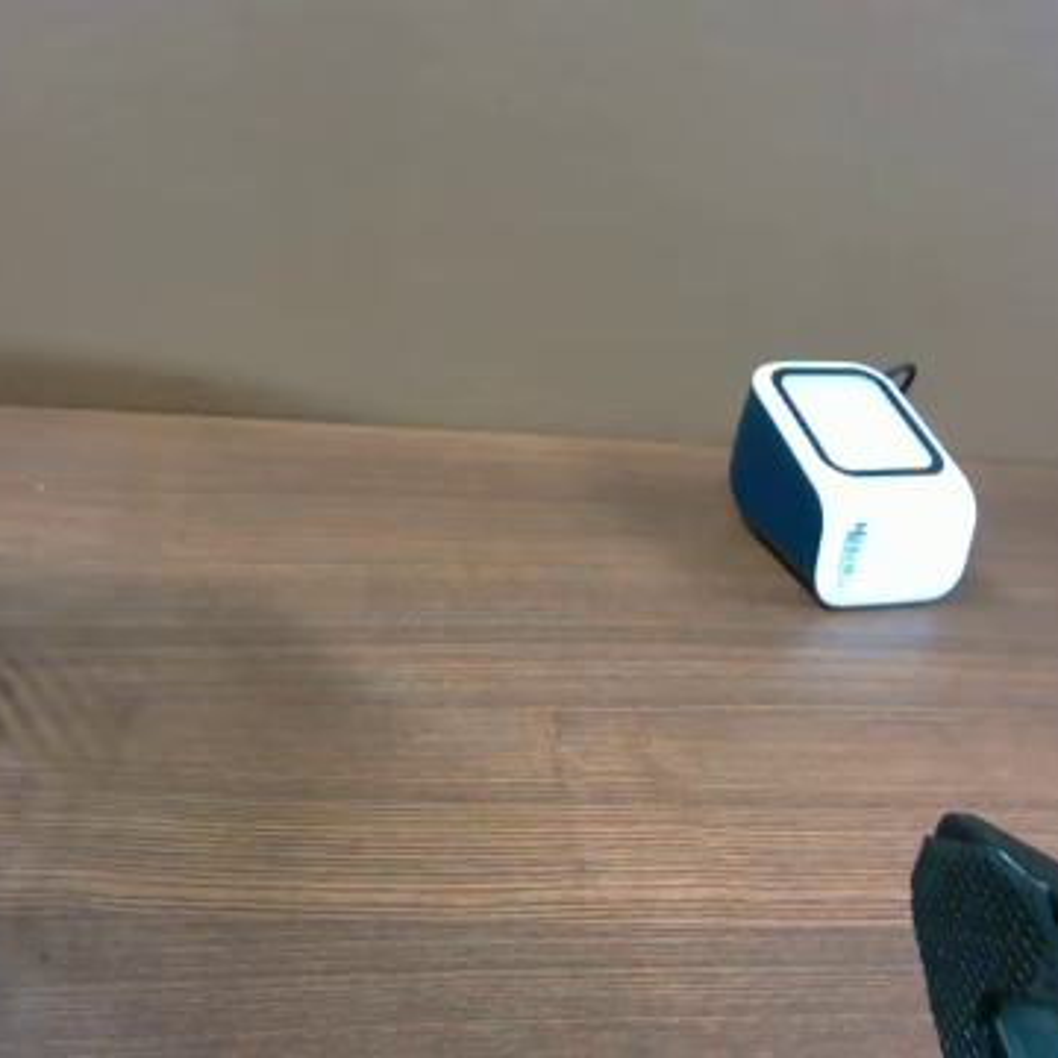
Sliding the white barcode scanner straight sideways out of the frame, which way is the longer trip, right or left?
left
Which side edge, left or right, would the white barcode scanner leave the frame through if it took the shortest horizontal path out?
right
